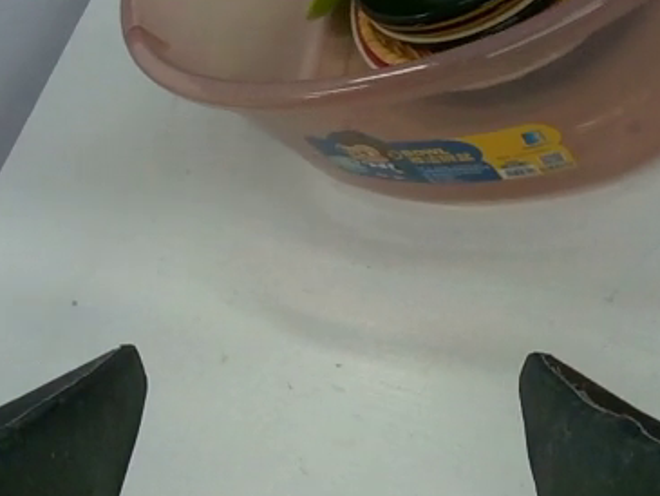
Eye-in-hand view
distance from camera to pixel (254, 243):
537 mm
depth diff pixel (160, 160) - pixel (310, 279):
163 mm
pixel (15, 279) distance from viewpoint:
704 mm
